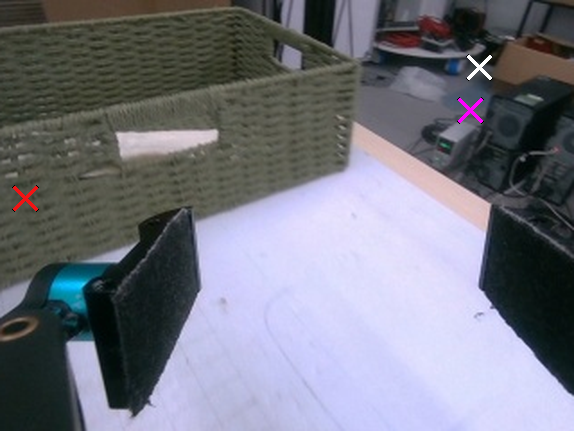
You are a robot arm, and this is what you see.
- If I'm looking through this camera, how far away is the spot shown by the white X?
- 2758 mm.
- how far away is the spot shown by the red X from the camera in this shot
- 276 mm.
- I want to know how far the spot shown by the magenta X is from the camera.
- 2203 mm.
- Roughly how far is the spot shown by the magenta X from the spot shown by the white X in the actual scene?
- 798 mm.
